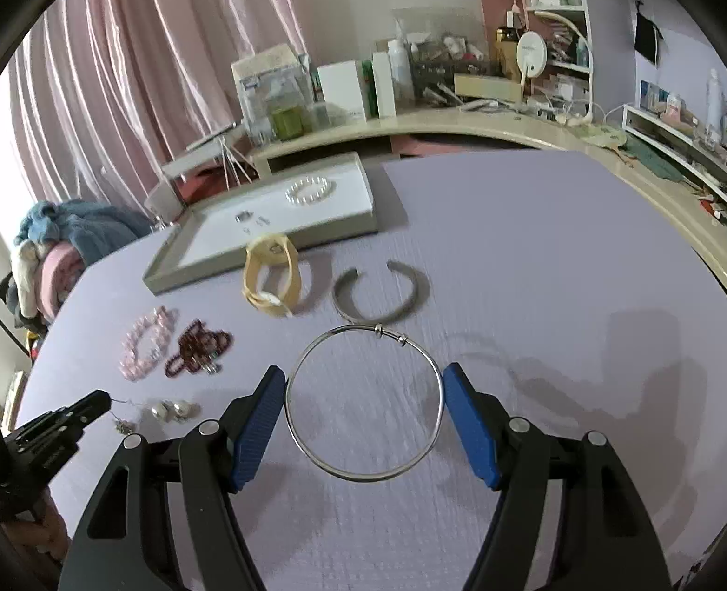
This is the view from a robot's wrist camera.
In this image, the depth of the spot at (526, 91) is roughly 0.632 metres.
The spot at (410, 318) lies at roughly 0.206 metres from the camera.
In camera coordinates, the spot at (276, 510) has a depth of 0.128 metres.
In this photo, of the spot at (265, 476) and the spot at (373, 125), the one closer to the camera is the spot at (265, 476).
